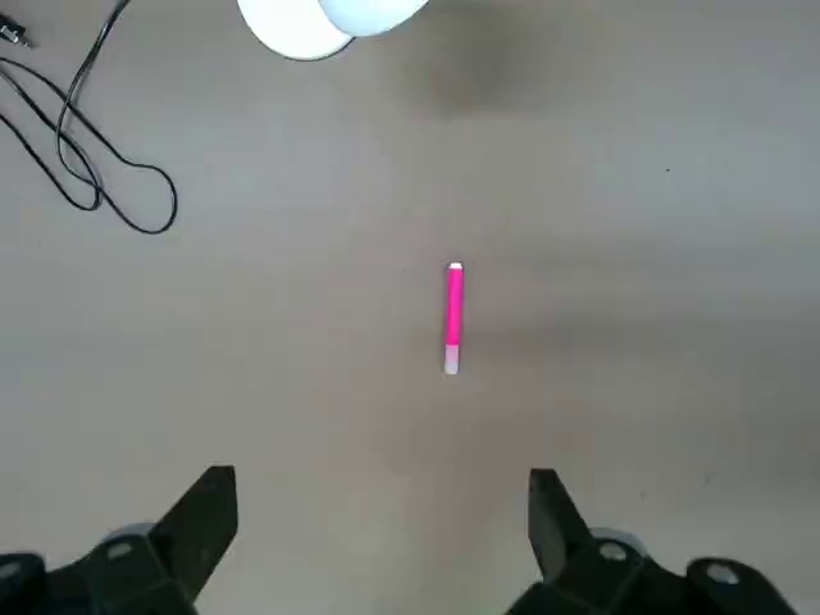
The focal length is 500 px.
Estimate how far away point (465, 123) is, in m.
0.55
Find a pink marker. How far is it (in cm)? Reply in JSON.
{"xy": [456, 269], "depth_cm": 57.2}
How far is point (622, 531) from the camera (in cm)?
65.4
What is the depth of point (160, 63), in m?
0.54
